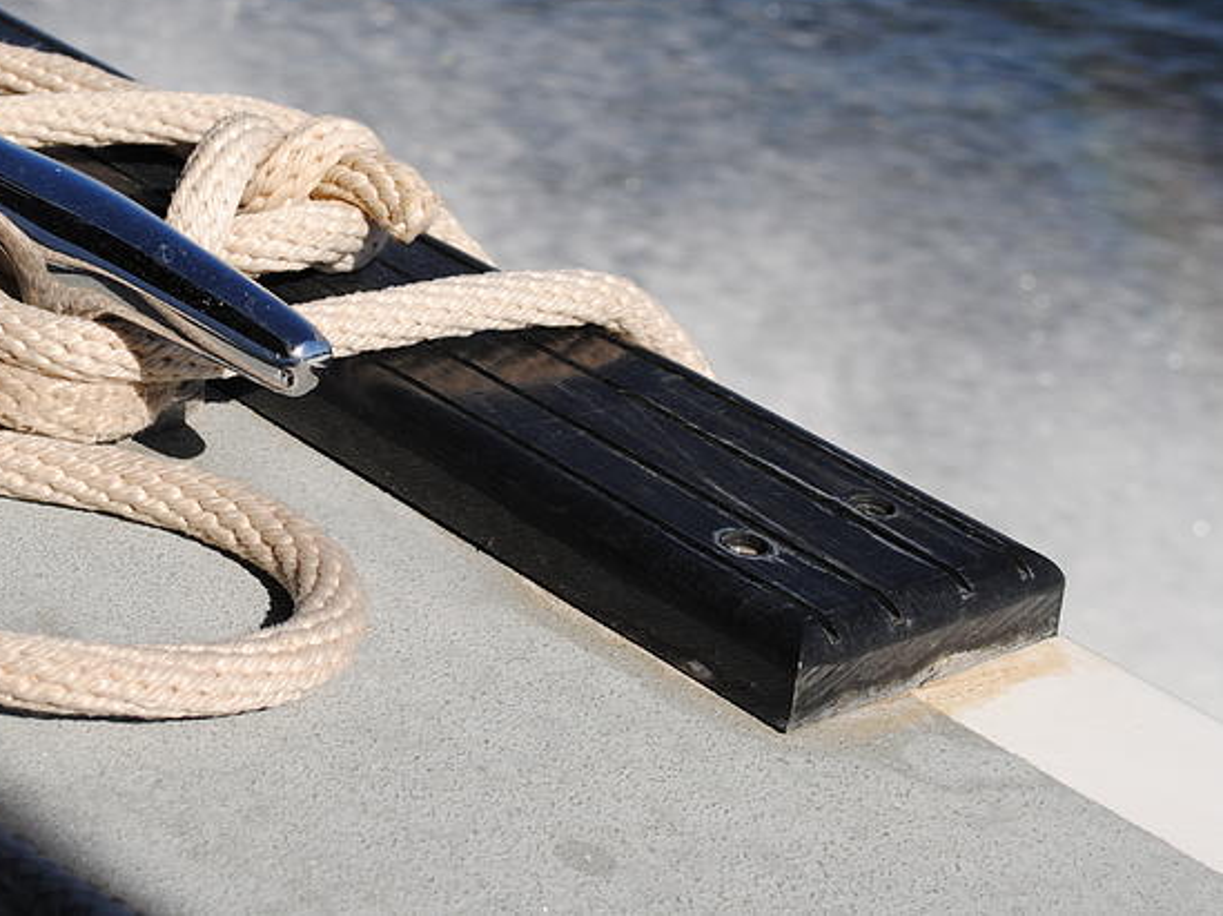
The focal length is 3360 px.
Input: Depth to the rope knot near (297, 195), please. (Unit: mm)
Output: 1241
